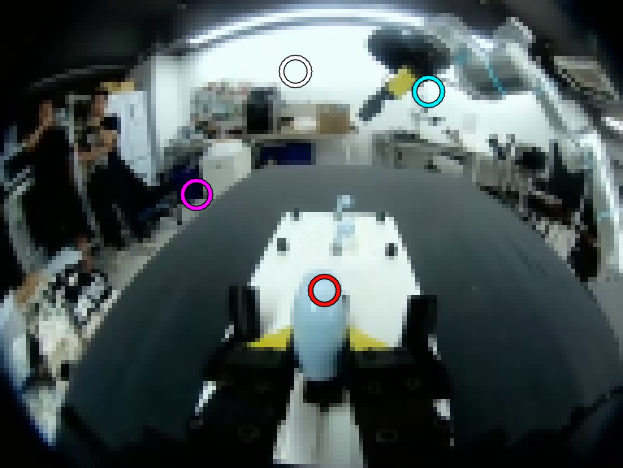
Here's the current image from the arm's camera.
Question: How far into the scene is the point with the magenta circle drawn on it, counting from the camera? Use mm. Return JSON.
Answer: {"estimate_mm": 2677}

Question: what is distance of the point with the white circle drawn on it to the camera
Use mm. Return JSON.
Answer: {"estimate_mm": 2437}

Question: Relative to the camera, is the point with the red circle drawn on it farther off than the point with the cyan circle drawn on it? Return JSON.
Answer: {"estimate": false}

